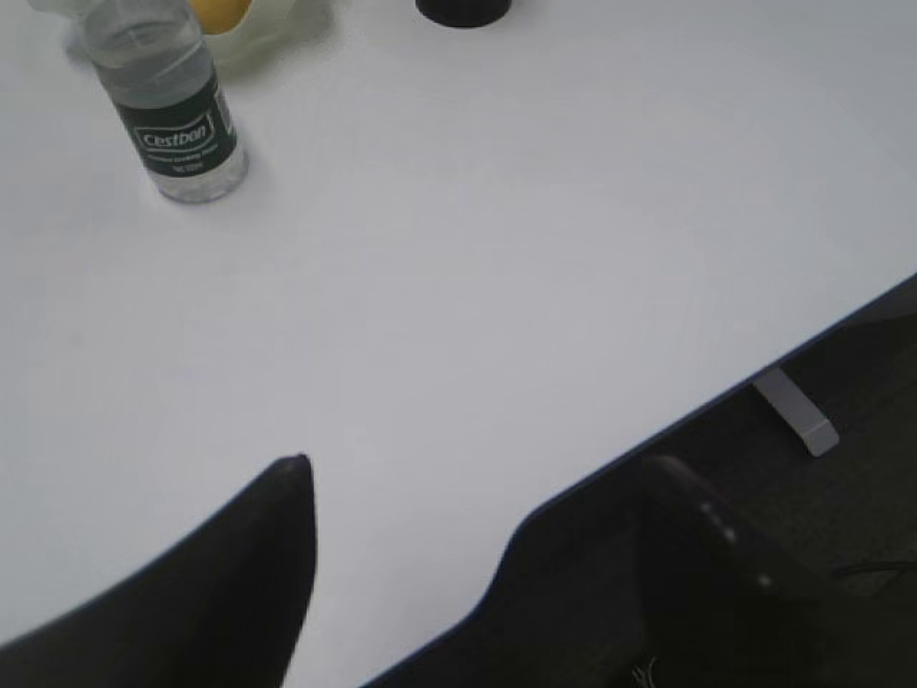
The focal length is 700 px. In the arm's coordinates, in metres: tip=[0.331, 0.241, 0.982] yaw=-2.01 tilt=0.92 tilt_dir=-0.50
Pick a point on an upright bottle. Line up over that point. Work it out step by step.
Upright bottle: pixel (169, 108)
Spot straight below the gripper: (423, 660)
Gap right in the image ≈ -0.144 m
Gap up in the image ≈ 0.252 m
Image right, in the arm's axes = (cos(yaw), sin(yaw)) = (cos(-2.01), sin(-2.01)) = (-0.425, -0.905)
Image up, in the arm's axes = (-sin(yaw), cos(yaw)) = (0.905, -0.425)
Move = gap right × image right + gap up × image up = -0.144 × (-0.425, -0.905) + 0.252 × (0.905, -0.425) = (0.289, 0.023) m
New position = tip + move = (0.331, 0.241) + (0.289, 0.023) = (0.620, 0.264) m
Distance to move = √(0.289² + 0.023²) = 0.290 m
Lined up before the move (within 0.02 m)? 0.290 ≥ 0.02, so no
